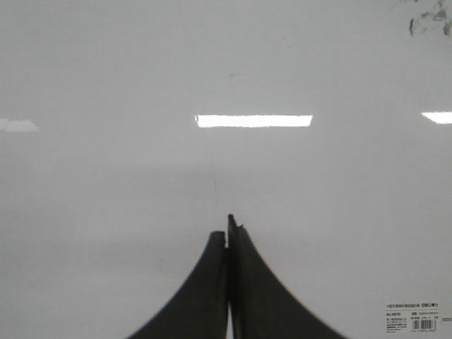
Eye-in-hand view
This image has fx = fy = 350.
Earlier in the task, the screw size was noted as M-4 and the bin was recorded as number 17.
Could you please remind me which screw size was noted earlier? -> M-4
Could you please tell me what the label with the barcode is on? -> The pale grey surface
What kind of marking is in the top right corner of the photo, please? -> Dark, irregular smudges
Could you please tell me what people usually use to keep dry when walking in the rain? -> An umbrella
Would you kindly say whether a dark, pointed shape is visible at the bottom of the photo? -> Yes, it is
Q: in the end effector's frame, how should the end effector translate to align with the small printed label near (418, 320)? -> Right by 18.9cm, then down by 19.9cm.
